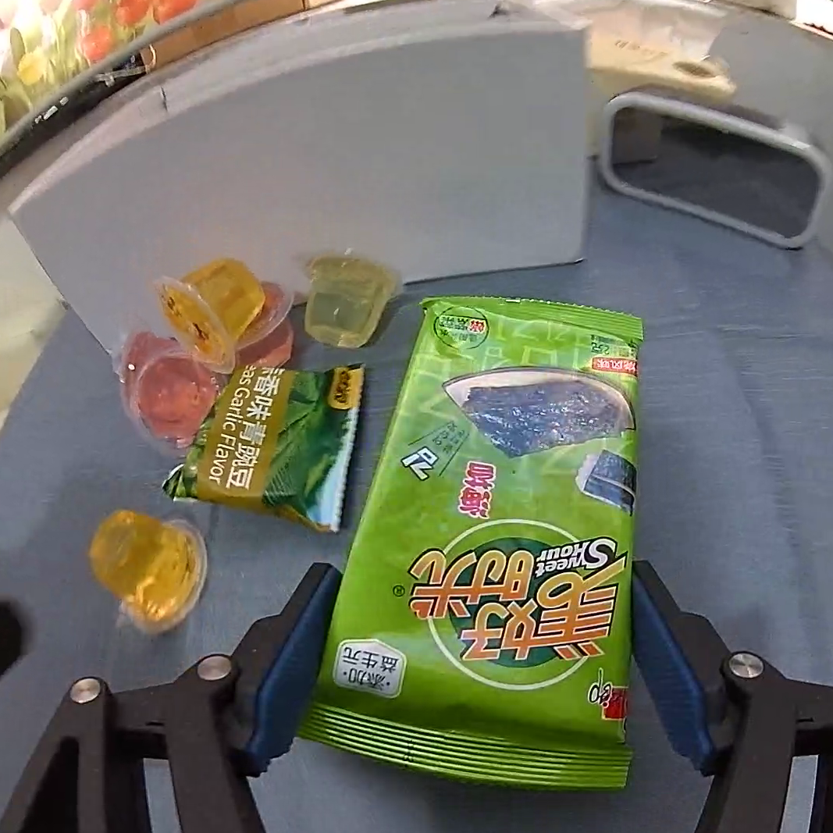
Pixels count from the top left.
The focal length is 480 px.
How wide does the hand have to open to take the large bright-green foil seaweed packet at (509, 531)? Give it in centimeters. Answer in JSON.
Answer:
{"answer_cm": 6.6}
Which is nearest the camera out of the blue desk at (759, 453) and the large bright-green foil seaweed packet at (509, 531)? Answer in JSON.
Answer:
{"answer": "large bright-green foil seaweed packet"}
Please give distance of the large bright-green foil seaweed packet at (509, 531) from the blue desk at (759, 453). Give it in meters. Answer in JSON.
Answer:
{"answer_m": 0.111}
